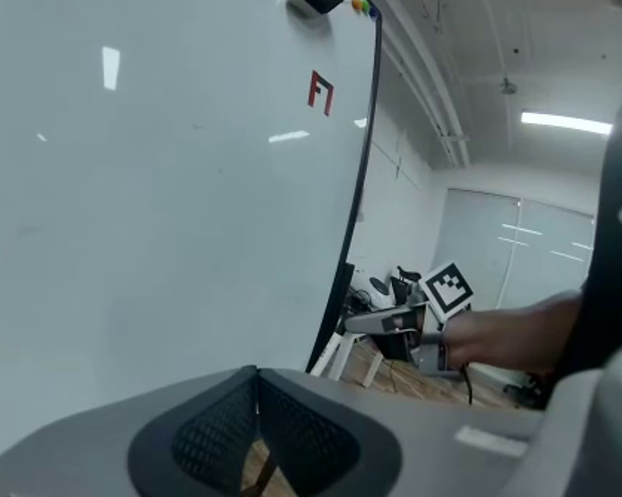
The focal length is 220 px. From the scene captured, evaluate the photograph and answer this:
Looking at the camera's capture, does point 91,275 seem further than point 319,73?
No

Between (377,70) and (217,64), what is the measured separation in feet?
1.201

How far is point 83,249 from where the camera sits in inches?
5.14

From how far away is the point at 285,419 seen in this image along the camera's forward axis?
0.261 feet

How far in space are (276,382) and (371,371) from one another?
211.3cm

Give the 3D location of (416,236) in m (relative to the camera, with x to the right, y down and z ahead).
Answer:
(1.589, -0.182, 3.401)

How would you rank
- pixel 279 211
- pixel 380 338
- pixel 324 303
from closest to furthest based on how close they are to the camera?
pixel 279 211 → pixel 380 338 → pixel 324 303

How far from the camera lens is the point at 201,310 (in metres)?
0.233

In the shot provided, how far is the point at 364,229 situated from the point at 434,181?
218.2 centimetres

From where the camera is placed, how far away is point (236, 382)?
8.4 cm

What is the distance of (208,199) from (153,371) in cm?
21.6

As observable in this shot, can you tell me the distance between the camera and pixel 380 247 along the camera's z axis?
2.614 m

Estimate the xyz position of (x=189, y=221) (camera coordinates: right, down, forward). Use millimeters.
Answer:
(-122, -29, 204)

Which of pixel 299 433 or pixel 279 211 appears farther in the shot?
pixel 279 211

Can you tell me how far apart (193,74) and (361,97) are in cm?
31.0

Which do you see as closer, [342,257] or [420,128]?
[342,257]

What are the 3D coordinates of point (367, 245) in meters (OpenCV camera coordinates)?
(0.584, -0.032, 2.378)

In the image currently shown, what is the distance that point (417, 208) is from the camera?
10.713 ft

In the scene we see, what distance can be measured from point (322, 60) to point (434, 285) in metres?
0.362

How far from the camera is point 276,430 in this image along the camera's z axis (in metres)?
0.082

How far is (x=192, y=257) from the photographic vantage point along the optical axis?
213 millimetres

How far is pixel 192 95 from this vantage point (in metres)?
0.176

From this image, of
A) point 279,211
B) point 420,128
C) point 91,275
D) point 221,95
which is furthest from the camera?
point 420,128
